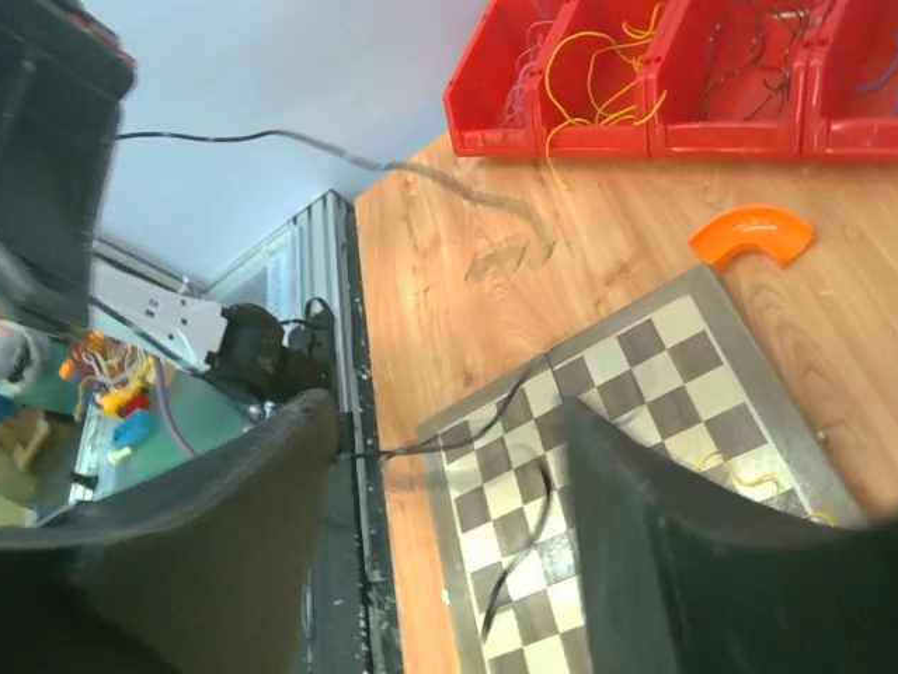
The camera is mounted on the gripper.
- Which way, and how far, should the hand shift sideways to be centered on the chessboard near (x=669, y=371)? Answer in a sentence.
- Centering the tool tip on the chessboard near (x=669, y=371) calls for a sideways translation of 15.0 centimetres right.
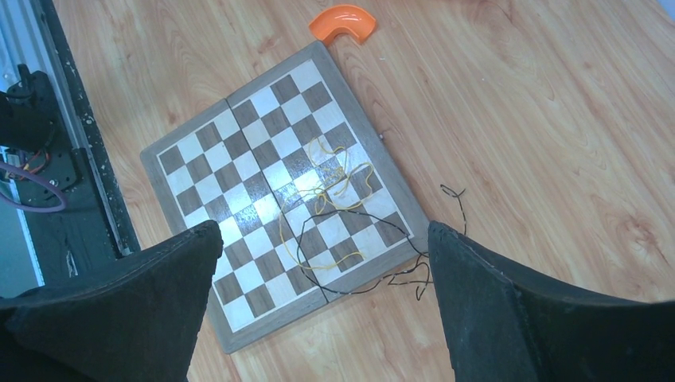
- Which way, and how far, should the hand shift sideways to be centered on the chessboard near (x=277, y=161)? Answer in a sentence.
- Centering the tool tip on the chessboard near (x=277, y=161) calls for a sideways translation of 6.4 centimetres left.
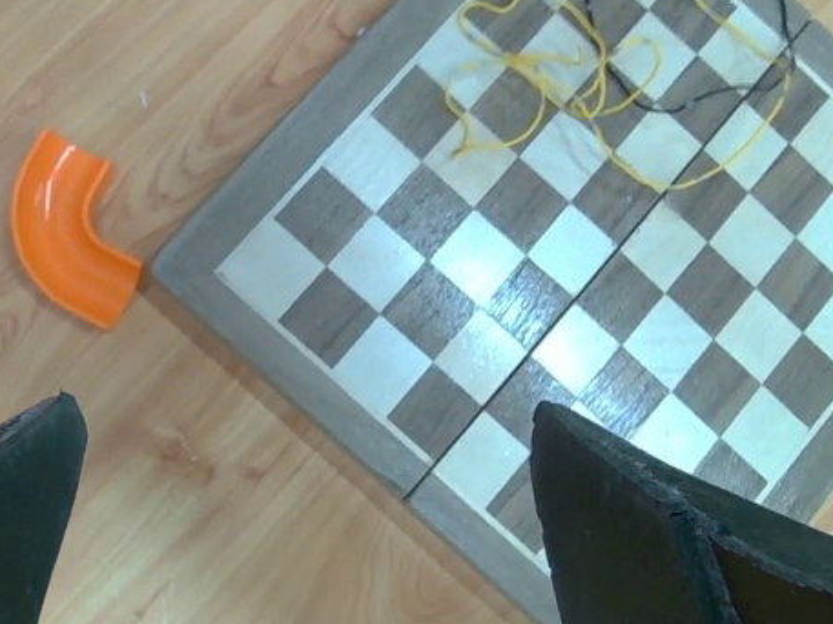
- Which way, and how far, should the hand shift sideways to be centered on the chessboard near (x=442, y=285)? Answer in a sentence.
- Centering the tool tip on the chessboard near (x=442, y=285) calls for a sideways translation of 5.7 centimetres right.
